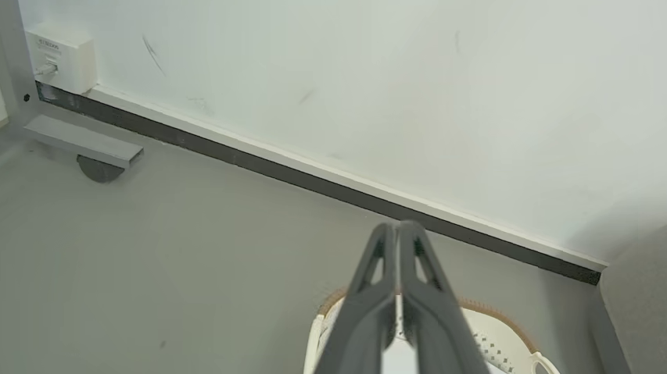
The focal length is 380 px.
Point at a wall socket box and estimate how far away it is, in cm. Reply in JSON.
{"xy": [62, 48], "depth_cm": 60.3}
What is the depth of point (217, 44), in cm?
62.4
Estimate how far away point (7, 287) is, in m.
0.470
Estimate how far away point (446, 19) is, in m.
0.570
